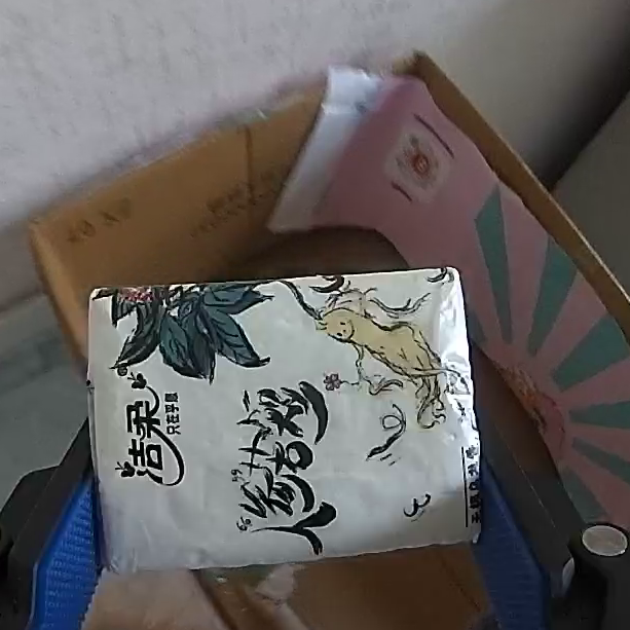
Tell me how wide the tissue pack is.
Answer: Around 0.061 meters across.
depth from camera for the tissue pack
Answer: About 0.095 meters from the camera.
